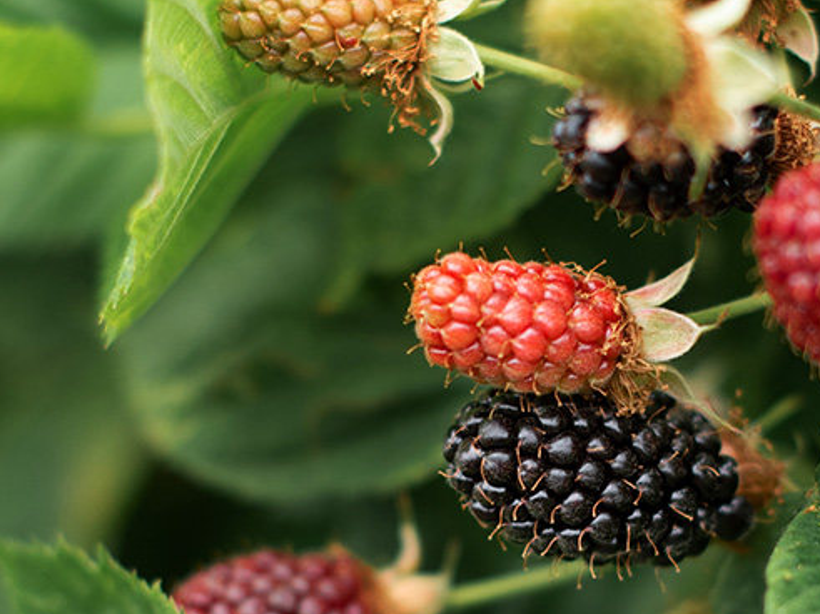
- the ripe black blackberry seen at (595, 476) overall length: 1 inch
